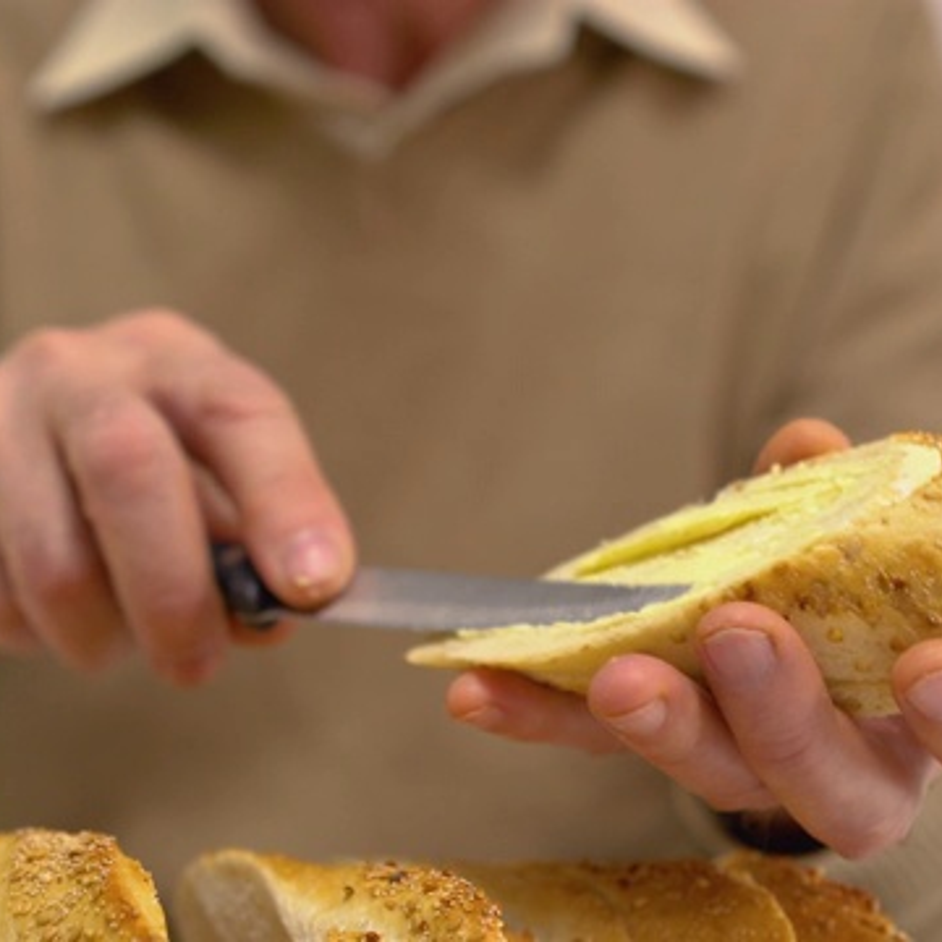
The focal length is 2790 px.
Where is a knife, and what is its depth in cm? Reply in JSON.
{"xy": [433, 597], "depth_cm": 60.8}
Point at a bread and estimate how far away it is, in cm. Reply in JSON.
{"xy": [859, 563], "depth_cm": 51.8}
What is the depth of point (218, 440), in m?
0.649
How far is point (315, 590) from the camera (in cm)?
62.0
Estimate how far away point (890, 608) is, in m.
0.518
